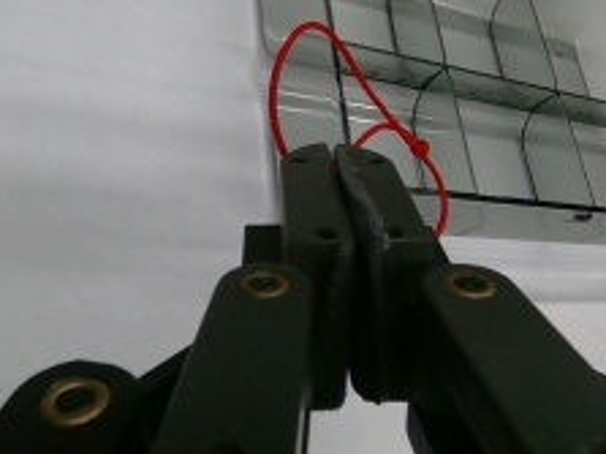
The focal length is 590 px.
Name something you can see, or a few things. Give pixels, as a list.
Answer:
- thin red cord [311, 25]

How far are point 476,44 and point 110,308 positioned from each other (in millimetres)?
199

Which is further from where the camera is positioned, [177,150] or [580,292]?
[580,292]

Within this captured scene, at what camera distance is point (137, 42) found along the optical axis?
0.615 feet

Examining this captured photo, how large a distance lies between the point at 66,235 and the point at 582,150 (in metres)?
0.226

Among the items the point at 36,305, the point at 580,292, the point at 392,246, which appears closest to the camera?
the point at 392,246

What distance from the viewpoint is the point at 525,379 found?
0.199 ft

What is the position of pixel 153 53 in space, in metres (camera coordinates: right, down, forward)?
(-0.049, -0.057, 0.189)

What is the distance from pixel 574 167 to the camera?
238mm

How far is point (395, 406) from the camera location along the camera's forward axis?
18.7cm

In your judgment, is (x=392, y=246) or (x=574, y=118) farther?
(x=574, y=118)

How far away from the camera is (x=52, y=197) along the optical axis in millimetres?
160

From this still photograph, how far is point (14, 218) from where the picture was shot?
154 millimetres

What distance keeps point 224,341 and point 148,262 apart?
4.19 inches

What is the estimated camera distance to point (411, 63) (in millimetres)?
207

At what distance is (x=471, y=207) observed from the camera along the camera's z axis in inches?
6.84

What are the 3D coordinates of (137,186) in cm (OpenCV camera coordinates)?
(-4.9, -1.2, 17.2)

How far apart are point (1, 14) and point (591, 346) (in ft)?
0.786
